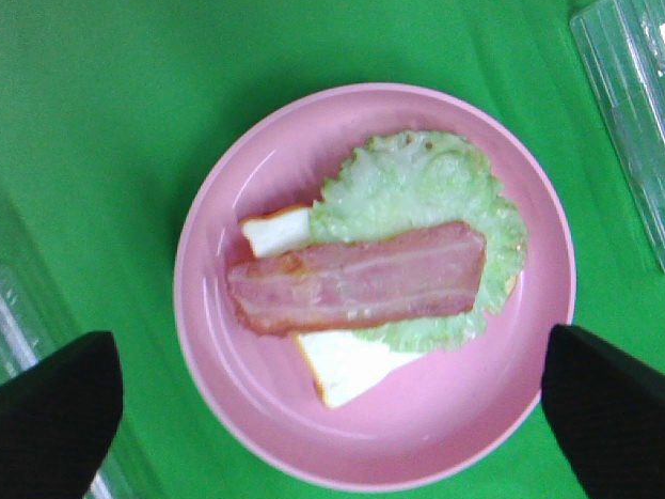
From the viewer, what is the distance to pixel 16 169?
24.9 cm

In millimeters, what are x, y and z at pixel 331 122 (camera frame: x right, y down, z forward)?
(-1, -65, 267)

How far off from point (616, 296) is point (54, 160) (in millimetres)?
325

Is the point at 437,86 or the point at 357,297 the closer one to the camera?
the point at 357,297

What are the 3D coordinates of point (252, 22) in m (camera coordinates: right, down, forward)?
(-0.041, -0.115, 0.265)

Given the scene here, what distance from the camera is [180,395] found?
0.279m

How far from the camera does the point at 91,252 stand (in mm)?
261

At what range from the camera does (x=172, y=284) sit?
0.271 metres

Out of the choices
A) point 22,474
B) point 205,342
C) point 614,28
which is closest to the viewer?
point 22,474

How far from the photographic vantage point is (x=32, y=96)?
0.248 metres

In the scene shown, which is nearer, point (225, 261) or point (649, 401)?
point (649, 401)

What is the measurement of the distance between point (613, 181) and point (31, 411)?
1.072ft

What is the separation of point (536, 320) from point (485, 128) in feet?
0.364

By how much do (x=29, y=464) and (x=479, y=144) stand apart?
0.796 feet

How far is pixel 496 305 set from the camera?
11.06 inches

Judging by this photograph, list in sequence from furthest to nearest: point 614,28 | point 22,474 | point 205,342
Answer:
point 614,28 → point 205,342 → point 22,474

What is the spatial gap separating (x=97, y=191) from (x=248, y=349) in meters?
0.109

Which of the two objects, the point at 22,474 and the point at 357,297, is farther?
the point at 357,297

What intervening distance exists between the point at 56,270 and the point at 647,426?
0.253 metres

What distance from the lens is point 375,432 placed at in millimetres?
292

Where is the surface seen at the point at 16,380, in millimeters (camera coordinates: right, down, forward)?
(-56, 23, 95)

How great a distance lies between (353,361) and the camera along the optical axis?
0.270m

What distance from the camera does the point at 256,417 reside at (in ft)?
0.876
